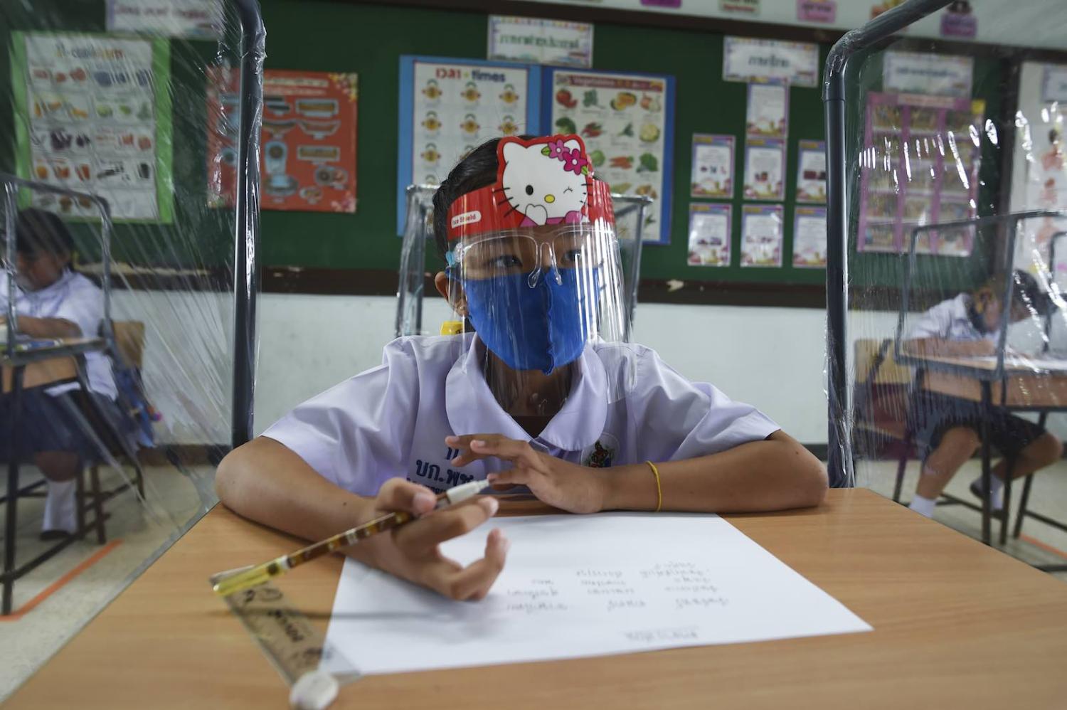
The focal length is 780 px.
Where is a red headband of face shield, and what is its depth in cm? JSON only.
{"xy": [533, 191], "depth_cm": 77.4}
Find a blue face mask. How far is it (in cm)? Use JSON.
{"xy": [535, 316], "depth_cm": 80.2}
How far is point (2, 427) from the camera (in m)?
0.50
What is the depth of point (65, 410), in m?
0.55
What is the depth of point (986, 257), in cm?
82.7
